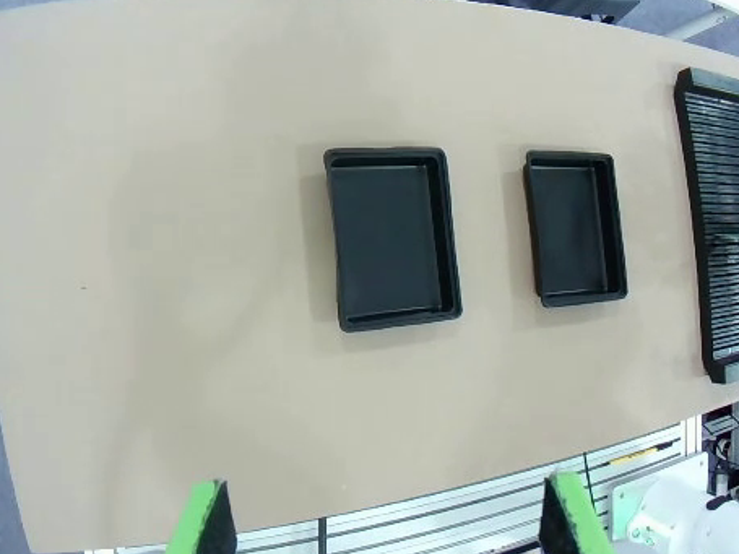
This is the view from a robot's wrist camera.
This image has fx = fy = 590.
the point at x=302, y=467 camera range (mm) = 602
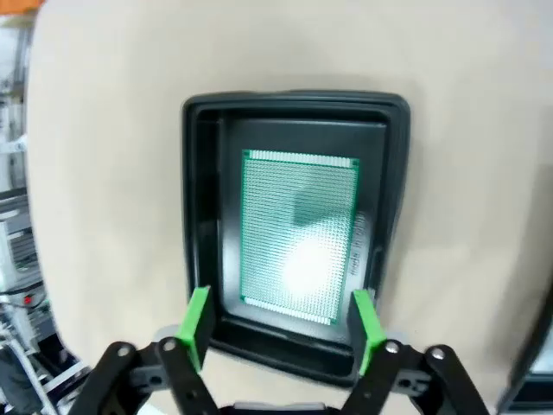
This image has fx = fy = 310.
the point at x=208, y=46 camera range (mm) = 204
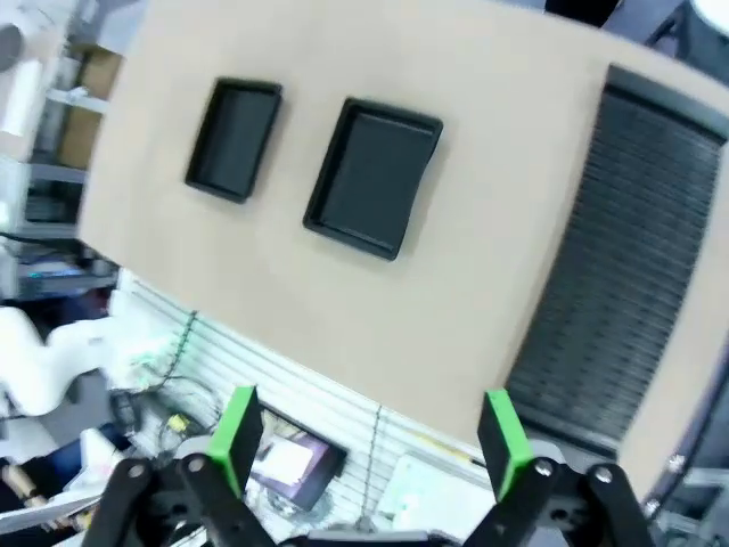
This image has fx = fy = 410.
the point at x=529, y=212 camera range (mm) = 465
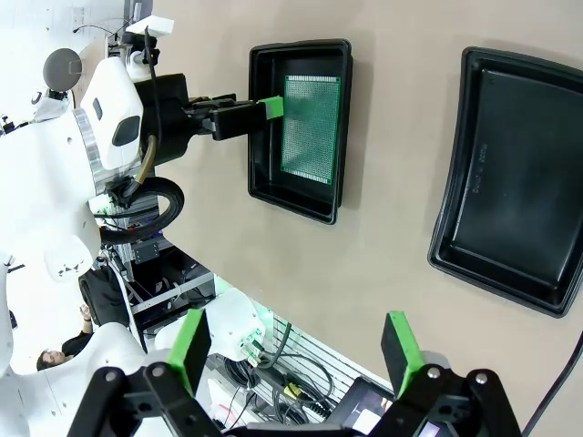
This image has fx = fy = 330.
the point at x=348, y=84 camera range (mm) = 288
